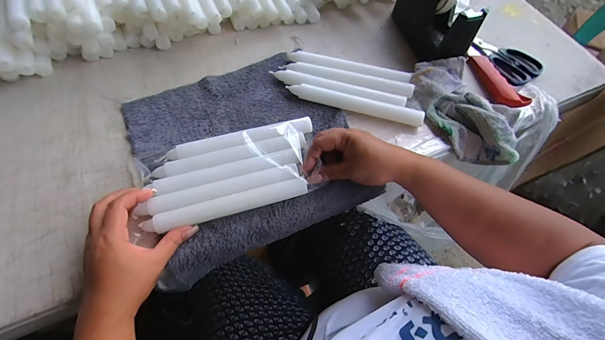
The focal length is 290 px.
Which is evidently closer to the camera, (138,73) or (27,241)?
(27,241)

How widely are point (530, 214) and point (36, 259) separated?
1.790 ft

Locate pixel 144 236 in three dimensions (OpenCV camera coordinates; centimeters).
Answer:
(-18.0, 7.6, 32.9)

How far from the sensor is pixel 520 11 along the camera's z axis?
0.563m

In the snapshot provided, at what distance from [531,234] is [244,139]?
13.45 inches

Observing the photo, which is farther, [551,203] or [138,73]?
[551,203]

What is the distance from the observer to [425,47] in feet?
1.589

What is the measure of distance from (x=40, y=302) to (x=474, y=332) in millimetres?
409

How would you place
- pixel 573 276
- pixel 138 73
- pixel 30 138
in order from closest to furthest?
pixel 573 276
pixel 30 138
pixel 138 73

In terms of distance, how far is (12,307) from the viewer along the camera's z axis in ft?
1.000

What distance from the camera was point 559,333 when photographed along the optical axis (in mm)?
173

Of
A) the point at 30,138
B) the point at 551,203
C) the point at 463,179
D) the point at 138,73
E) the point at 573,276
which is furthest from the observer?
the point at 551,203

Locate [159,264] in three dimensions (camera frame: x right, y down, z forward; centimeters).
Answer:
(-15.2, 10.0, 30.7)

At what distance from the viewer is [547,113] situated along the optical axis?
17.83 inches

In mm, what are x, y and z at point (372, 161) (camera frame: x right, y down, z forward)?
(79, -9, 324)

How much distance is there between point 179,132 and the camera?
407 mm

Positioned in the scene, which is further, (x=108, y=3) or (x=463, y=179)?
(x=108, y=3)

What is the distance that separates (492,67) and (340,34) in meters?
0.264

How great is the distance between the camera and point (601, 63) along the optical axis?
19.92 inches

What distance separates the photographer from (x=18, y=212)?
0.344 metres

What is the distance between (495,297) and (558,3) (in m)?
2.561

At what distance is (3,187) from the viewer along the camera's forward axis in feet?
1.180

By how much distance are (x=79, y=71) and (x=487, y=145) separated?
24.97 inches
